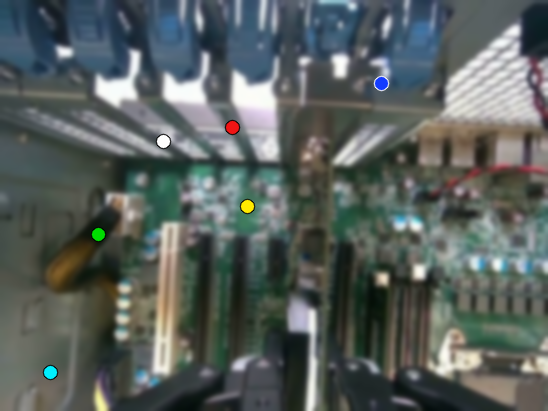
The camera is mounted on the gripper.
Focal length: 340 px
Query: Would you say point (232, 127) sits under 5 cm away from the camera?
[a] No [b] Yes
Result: [a] No
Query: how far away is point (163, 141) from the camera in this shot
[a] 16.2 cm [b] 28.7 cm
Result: [a] 16.2 cm
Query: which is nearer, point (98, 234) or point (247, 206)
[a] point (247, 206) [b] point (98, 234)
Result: [b] point (98, 234)
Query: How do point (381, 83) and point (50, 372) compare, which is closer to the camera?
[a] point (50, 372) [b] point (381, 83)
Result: [b] point (381, 83)
